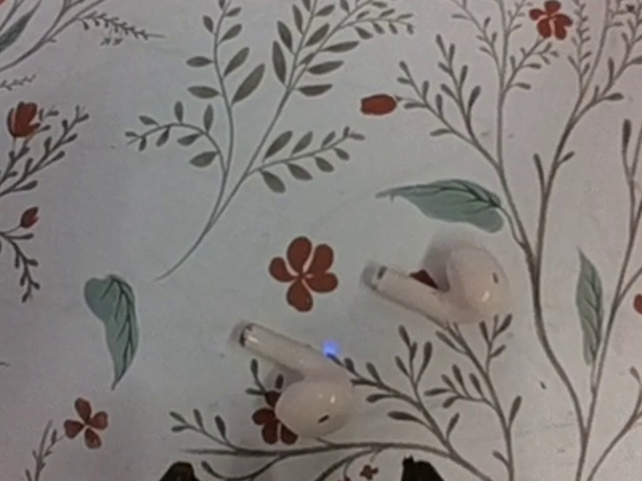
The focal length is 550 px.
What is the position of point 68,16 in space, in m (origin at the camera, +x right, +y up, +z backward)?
(-0.078, 0.069, -0.147)

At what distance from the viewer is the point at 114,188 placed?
0.449ft

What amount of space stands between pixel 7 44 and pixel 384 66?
11.8 centimetres

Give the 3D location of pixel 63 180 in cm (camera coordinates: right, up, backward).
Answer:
(-7.0, 1.6, -13.7)

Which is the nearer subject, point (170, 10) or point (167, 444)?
point (167, 444)

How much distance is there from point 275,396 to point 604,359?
8.4 cm

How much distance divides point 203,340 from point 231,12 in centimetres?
9.2

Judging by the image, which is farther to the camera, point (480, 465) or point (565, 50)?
point (565, 50)

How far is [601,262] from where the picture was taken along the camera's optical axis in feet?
0.43

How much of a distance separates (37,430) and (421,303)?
0.10m

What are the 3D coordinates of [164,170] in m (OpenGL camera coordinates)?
(-0.041, 0.018, -0.137)

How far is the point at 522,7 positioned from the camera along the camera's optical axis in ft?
0.48

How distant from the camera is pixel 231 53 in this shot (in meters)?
0.14

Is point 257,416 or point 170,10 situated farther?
point 170,10

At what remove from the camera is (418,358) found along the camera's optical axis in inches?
5.06

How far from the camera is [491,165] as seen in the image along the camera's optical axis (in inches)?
5.40

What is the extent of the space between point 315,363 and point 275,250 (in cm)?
2.9

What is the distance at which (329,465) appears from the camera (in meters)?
0.12

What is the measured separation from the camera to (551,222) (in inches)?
5.28

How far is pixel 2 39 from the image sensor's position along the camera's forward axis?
0.15 meters

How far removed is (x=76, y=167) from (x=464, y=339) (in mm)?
111
